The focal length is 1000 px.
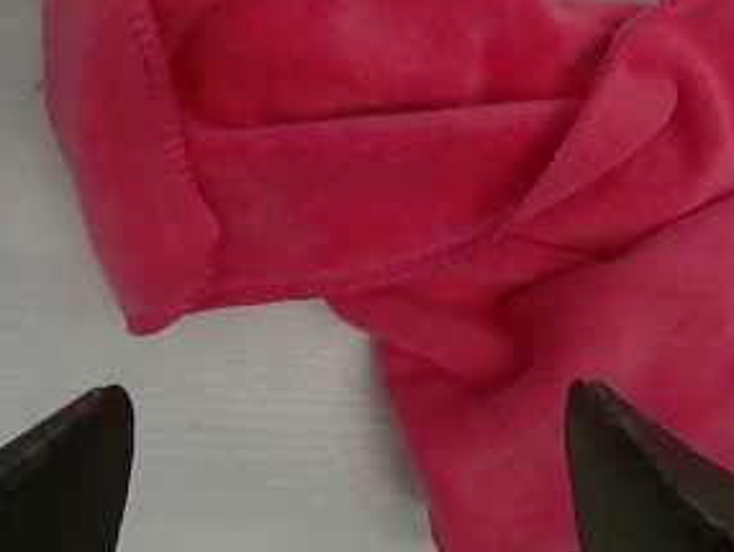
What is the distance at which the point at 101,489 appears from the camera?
13.4 cm

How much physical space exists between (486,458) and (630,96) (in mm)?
109

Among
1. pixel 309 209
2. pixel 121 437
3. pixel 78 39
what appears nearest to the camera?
pixel 121 437

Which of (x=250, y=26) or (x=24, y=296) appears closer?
(x=250, y=26)

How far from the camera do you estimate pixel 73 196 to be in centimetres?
27.7

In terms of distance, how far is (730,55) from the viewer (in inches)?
11.14

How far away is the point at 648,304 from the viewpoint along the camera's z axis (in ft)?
0.906

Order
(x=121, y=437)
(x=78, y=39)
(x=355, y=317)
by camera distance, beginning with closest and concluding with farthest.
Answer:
(x=121, y=437)
(x=78, y=39)
(x=355, y=317)

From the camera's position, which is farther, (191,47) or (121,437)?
(191,47)

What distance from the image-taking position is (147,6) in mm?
236

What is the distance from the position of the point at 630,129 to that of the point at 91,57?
144mm

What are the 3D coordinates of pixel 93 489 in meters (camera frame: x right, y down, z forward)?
(-0.035, 0.027, 0.131)

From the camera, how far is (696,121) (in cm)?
28.2

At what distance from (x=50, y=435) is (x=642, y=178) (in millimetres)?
203

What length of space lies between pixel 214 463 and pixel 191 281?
68 mm

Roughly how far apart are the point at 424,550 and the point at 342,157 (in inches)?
5.23

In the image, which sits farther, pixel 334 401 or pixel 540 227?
pixel 334 401

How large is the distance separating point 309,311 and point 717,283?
11.7cm

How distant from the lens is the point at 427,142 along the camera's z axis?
0.266 m

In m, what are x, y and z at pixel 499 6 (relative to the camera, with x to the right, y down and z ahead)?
(0.036, -0.074, 0.270)

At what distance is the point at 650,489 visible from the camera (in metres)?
0.104

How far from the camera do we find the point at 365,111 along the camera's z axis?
0.272 metres

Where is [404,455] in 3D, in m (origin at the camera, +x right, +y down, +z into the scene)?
(0.012, 0.055, 0.312)
